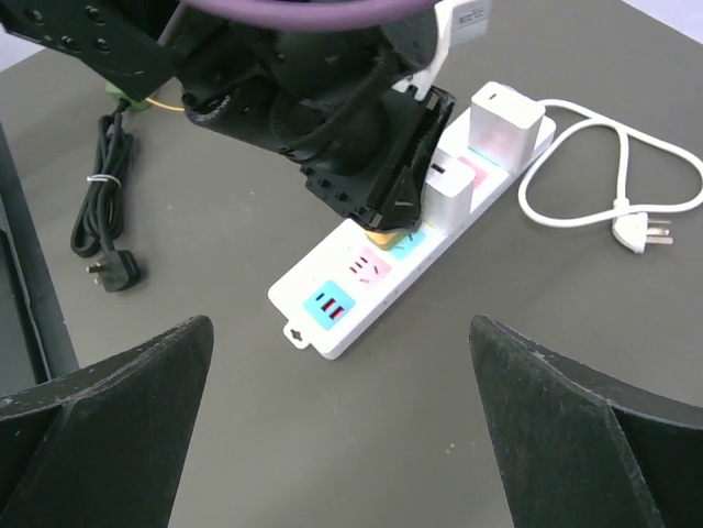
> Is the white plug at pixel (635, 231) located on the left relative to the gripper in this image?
no
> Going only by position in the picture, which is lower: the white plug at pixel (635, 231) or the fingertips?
the fingertips
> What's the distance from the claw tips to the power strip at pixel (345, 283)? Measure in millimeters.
212
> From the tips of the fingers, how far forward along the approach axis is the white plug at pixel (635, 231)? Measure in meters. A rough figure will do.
0.17
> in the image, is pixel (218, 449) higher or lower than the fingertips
lower
